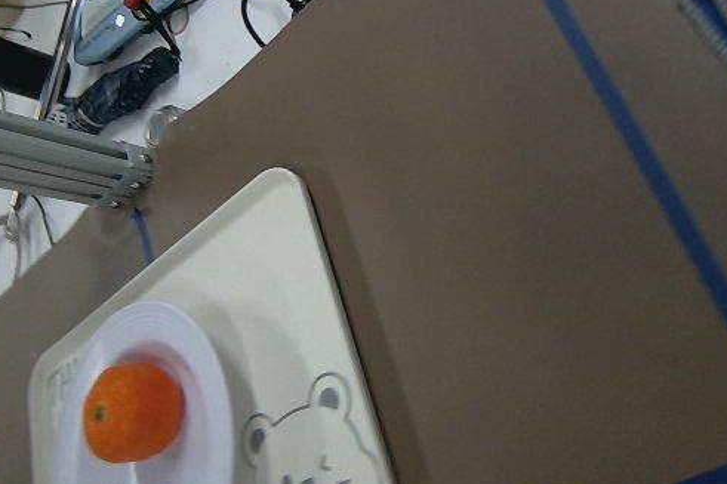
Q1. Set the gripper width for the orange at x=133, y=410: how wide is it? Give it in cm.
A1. To grasp the orange at x=133, y=410, the gripper must open about 6.9 cm.

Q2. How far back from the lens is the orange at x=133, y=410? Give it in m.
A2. The depth of the orange at x=133, y=410 is 0.483 m.

